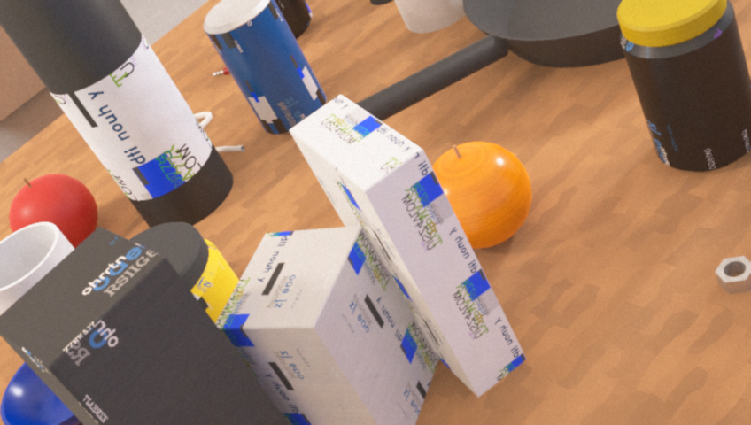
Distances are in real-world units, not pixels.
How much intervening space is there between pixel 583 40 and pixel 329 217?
0.24 meters

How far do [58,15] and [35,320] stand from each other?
0.34m

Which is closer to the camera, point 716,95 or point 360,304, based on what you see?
point 360,304

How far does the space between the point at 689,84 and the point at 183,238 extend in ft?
1.09

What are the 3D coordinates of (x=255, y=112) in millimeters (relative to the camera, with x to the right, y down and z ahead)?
(-109, -91, 931)

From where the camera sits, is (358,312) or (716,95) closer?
(358,312)

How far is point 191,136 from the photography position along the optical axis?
2.837ft

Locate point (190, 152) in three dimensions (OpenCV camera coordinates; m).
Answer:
(-0.156, -0.050, 0.864)

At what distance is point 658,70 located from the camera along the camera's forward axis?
62.4 centimetres

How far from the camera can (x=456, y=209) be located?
66.7 centimetres

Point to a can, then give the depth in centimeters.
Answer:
[265,62], 88.6 centimeters

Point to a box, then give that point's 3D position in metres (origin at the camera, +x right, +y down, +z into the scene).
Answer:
[329, 330], at (-0.025, 0.062, 0.540)

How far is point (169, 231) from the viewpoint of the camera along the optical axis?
0.68 metres

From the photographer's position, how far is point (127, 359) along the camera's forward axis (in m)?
0.50

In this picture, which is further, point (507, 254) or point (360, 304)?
point (507, 254)

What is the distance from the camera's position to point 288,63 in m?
0.90

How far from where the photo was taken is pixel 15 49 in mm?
3226

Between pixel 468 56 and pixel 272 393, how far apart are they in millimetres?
346

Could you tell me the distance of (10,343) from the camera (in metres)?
0.52
